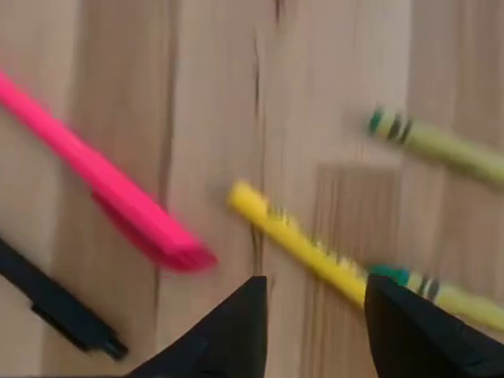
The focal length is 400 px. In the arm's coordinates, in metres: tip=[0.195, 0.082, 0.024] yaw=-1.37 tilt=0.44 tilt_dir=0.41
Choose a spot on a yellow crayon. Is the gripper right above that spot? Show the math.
Yellow crayon: at (288, 240)
Going straight down, the gripper lands at: (317, 280)
Offset right in the image ~ -0.010 m
Offset up in the image ~ 0.015 m
Image right, in the arm's axes = (cos(yaw), sin(yaw)) = (cos(-1.37), sin(-1.37)) = (0.199, -0.980)
Image up, in the arm's axes = (-sin(yaw), cos(yaw)) = (0.980, 0.199)
Move = offset right * image right + offset up * image up = -0.010 * (0.199, -0.980) + 0.015 * (0.980, 0.199) = (0.013, 0.013) m
Target = tip + move = (0.195, 0.082) + (0.013, 0.013) = (0.208, 0.095) m
Distance to move = sqrt(0.013**2 + 0.013**2) = 0.018 m
Lined up (within 0.02 m)? 0.018 < 0.02, so yes
